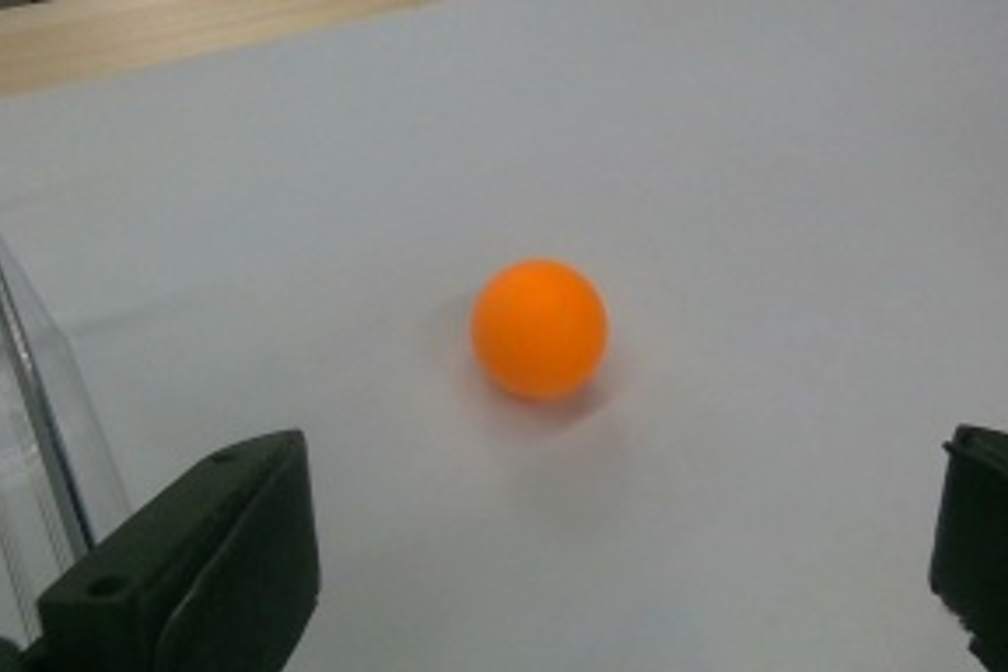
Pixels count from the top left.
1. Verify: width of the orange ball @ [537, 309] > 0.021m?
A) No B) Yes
B)
